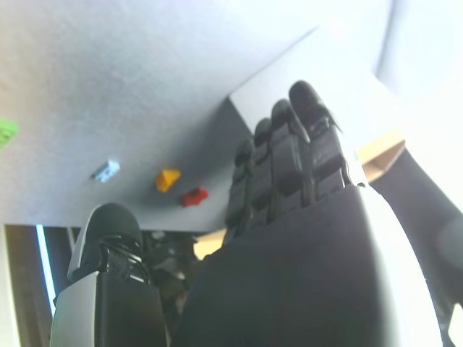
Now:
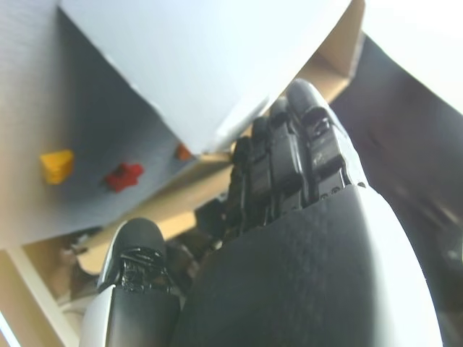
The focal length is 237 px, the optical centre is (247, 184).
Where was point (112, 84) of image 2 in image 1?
[225, 138]
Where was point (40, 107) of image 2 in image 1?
[184, 143]
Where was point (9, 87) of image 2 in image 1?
[179, 130]
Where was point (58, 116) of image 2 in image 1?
[188, 150]
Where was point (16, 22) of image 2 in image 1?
[204, 101]
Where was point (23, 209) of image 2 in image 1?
[128, 202]
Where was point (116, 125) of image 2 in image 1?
[212, 162]
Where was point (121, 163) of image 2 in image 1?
[197, 187]
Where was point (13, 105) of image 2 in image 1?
[173, 139]
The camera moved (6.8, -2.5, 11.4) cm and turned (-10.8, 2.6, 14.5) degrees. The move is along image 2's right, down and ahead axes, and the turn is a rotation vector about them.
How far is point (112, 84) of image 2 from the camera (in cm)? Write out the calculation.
In image 1: (225, 138)
Lens distortion: small
With the camera's turn undone = (225, 138) rotated by (10.8, -2.6, -14.5) degrees = (195, 98)
Disparity in x = 195 - 112 = 83 px
Pixels from centre = 195 - 247 = -52 px
Depth = (focal length × move right - pixels from centre × move ahead) / disparity = (237 × 6.8 - (-52) × 11.4) / 83 = (1611.6 - (-592.8)) / 83 = 2204.4 / 83 = 26.6 cm
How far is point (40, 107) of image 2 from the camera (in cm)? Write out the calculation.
In image 1: (184, 143)
Lens distortion: small
With the camera's turn undone = (184, 143) rotated by (10.8, -2.6, -14.5) degrees = (155, 114)
Disparity in x = 155 - 40 = 115 px
Pixels from centre = 155 - 247 = -92 px
Depth = (focal length × move right - pixels from centre × move ahead) / disparity = (237 × 6.8 - (-92) × 11.4) / 115 = (1611.6 - (-1048.8)) / 115 = 2660.4 / 115 = 23.1 cm
